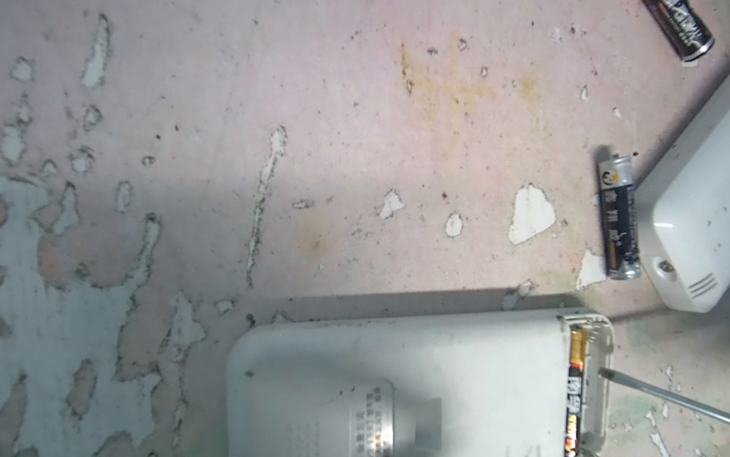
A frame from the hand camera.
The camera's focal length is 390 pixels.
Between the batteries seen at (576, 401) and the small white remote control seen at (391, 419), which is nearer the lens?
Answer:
Pretty sure it's the small white remote control.
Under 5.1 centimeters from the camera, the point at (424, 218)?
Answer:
Nope
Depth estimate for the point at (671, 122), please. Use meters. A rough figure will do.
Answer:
About 0.17 meters from the camera.
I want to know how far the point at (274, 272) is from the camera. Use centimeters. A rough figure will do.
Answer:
About 11 centimeters.
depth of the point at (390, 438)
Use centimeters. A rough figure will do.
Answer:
It's about 10 centimeters away.
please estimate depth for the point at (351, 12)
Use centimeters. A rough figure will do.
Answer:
It's roughly 12 centimeters from the lens.
